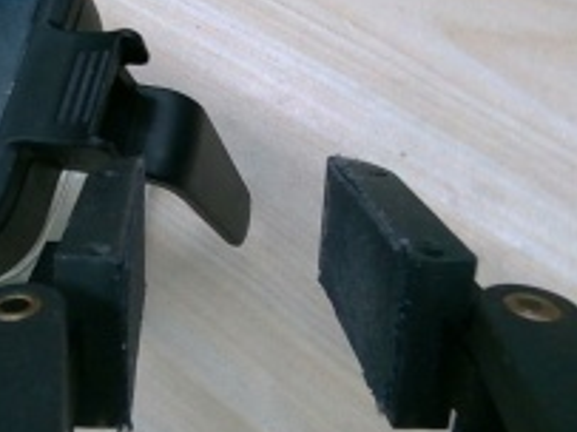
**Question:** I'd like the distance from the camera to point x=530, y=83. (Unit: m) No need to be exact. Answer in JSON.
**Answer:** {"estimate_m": 0.20}

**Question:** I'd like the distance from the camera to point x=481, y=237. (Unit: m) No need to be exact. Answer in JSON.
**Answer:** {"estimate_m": 0.19}

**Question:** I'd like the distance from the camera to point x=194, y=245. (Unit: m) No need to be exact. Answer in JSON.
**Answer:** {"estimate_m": 0.18}

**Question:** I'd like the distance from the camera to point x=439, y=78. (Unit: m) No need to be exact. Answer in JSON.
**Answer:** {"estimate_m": 0.20}

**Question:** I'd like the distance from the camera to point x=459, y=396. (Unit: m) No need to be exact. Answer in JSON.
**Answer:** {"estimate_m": 0.08}

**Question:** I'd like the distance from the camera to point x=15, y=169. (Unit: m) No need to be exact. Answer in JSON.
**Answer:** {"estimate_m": 0.10}

